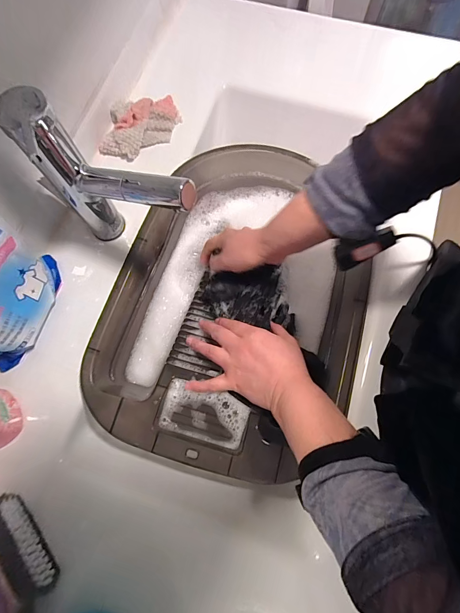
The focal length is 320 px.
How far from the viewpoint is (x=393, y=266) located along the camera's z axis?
0.44 meters

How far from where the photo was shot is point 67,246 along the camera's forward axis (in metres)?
0.45

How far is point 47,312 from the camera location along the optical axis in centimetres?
41.2

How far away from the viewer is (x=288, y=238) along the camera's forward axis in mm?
370

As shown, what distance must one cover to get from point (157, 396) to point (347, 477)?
0.23m

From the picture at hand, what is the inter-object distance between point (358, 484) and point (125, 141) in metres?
0.52

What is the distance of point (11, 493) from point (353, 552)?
0.36 metres

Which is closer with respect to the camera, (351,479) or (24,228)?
(351,479)

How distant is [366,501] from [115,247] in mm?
411

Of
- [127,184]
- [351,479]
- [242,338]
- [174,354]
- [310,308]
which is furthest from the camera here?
[310,308]

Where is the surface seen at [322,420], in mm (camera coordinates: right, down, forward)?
(90, 110, 312)

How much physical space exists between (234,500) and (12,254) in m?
0.38

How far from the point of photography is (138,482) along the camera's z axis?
39.2 cm

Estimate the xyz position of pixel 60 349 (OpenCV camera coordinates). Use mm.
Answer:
(-224, 57, 429)

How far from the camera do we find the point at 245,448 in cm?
38.3

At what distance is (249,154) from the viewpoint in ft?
1.70

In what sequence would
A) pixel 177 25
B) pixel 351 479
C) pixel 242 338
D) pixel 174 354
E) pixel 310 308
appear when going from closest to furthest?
pixel 351 479 < pixel 242 338 < pixel 174 354 < pixel 310 308 < pixel 177 25

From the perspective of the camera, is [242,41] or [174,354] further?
[242,41]

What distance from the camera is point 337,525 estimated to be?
25.1cm

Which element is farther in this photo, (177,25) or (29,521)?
(177,25)

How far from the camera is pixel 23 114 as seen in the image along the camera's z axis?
27.2cm

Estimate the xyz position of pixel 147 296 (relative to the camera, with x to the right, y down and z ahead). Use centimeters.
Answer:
(-12.2, -1.5, 48.1)
